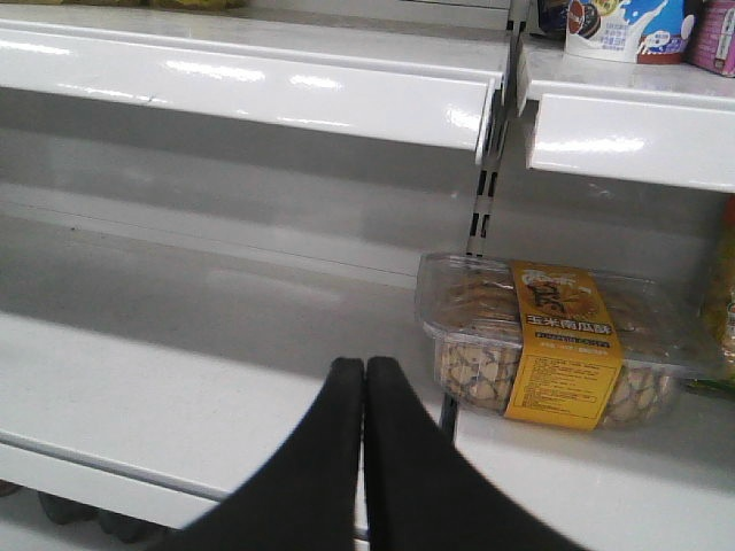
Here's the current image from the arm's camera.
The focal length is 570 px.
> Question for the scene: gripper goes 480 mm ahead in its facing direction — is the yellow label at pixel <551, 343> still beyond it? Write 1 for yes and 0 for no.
0
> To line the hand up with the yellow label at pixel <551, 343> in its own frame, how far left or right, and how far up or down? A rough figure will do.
You'd move 6 in right and 6 in down.
